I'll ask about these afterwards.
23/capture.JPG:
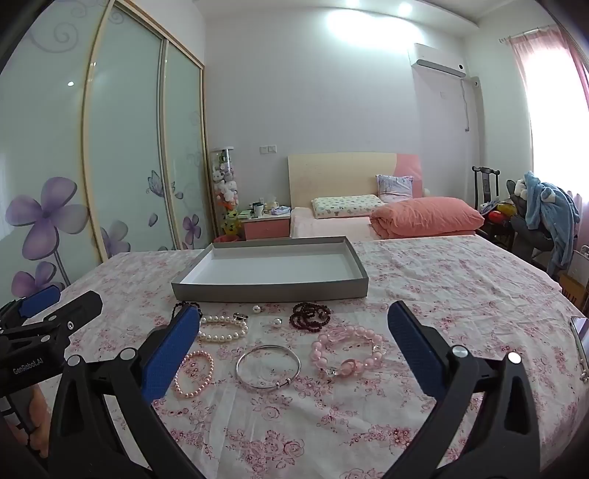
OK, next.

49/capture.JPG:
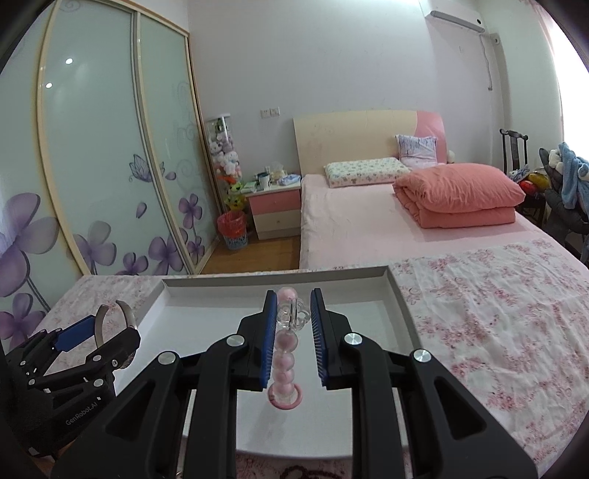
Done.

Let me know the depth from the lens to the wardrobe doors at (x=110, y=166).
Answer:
around 0.89 metres
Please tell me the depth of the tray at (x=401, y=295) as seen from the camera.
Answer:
around 0.21 metres
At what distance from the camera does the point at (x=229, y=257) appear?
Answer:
around 1.88 metres
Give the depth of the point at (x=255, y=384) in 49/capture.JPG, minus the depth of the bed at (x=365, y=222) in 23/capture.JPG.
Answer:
-1.69 metres
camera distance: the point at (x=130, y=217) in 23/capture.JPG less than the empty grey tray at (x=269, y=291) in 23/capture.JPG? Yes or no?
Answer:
no
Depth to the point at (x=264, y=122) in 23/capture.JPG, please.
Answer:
around 2.16 metres
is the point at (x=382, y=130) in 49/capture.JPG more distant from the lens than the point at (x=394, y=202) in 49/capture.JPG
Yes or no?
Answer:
yes
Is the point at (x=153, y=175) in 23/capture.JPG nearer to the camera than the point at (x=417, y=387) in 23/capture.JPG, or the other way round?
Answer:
the point at (x=417, y=387) in 23/capture.JPG
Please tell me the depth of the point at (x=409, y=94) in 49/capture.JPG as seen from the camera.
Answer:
around 1.65 metres
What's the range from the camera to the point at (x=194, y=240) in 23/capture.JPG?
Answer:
around 1.96 metres
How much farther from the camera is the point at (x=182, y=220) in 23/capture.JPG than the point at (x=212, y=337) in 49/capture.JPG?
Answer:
1.50 metres
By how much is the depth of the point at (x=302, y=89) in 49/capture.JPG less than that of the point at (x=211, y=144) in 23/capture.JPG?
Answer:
0.50 metres
